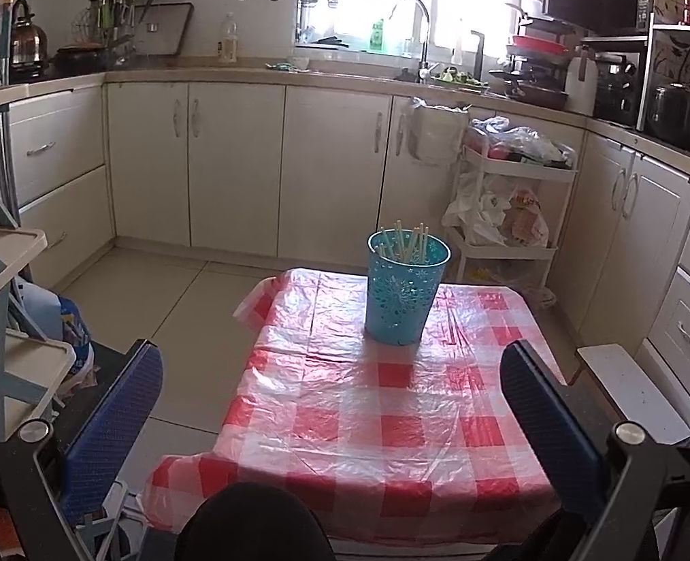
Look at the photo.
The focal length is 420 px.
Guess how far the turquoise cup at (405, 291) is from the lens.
~0.63 m.

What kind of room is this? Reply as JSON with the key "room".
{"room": "kitchen"}

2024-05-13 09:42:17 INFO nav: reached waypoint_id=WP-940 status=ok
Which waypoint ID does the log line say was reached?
WP-940

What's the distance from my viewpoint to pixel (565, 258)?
~1.46 m.

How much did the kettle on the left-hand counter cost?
The photo can't show what the kettle cost.

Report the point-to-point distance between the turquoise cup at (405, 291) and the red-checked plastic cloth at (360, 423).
~0.21 m.

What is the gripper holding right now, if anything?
Nothing, it's empty

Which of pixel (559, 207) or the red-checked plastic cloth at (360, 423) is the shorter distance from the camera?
The red-checked plastic cloth at (360, 423).

